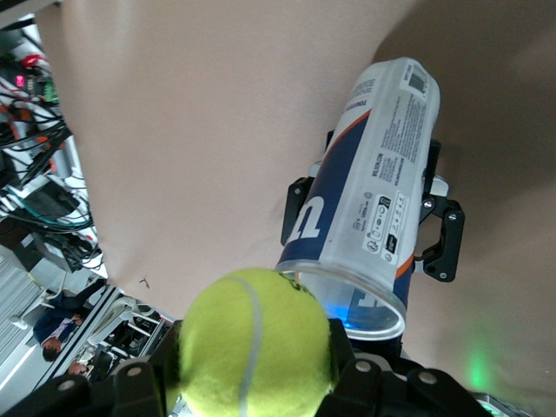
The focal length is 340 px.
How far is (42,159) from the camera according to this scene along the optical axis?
0.587 metres

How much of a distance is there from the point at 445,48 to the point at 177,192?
0.443m

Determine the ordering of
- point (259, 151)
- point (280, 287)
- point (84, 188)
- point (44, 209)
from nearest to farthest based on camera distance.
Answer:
point (280, 287) → point (259, 151) → point (84, 188) → point (44, 209)

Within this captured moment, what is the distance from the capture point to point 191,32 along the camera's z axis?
1.092ft

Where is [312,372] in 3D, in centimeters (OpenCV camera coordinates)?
(1.1, 5.6, 11.4)

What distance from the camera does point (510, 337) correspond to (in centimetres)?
53.1

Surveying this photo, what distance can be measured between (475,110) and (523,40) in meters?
0.061

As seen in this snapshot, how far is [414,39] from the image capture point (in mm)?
265

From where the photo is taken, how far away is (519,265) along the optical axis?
0.406m

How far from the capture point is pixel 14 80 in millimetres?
474

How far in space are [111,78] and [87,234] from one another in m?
0.645

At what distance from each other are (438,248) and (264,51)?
9.37 inches

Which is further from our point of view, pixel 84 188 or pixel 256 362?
pixel 84 188

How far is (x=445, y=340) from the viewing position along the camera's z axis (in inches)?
24.43

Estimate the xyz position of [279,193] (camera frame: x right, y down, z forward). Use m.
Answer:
(-0.001, -0.023, 0.471)

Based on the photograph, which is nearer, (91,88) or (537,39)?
(537,39)

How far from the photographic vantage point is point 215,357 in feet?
0.367

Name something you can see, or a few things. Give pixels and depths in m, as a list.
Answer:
- ball (257, 343): 0.111 m
